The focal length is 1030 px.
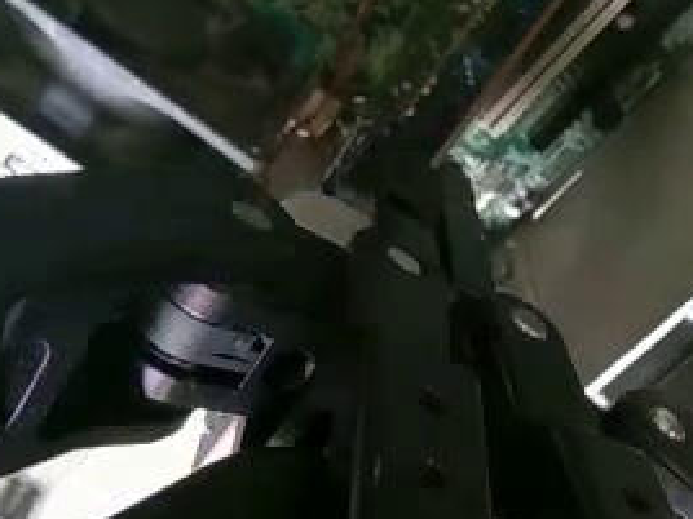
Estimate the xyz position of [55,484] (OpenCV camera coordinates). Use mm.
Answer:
(-142, 110, 506)

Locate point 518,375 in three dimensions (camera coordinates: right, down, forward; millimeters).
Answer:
(19, 13, 110)

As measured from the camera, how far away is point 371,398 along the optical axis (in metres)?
0.088

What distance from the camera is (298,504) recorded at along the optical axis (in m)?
0.083

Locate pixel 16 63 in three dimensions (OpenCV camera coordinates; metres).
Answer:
(-0.077, -0.046, 0.239)

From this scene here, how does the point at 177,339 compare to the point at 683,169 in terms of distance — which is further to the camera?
the point at 683,169

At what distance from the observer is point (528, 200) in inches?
16.04

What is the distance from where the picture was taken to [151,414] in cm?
10.6

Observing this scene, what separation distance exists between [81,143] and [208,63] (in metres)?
0.050

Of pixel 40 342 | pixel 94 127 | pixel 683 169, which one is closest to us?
pixel 40 342

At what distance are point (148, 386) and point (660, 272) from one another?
0.243 metres

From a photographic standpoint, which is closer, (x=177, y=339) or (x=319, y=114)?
(x=177, y=339)

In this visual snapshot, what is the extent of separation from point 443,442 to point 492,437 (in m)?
0.020

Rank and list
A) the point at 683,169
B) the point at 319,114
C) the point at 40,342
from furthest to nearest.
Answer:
1. the point at 319,114
2. the point at 683,169
3. the point at 40,342

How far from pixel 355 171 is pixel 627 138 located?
256 mm

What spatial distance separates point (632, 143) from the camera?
375mm

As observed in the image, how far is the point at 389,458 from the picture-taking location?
8.1 cm

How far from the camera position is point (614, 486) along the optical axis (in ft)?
0.296

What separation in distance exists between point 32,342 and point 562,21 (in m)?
0.305

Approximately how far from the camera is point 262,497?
0.082m

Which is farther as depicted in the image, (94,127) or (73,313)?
(94,127)

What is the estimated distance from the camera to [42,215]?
0.093m

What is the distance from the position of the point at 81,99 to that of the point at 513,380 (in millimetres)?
164
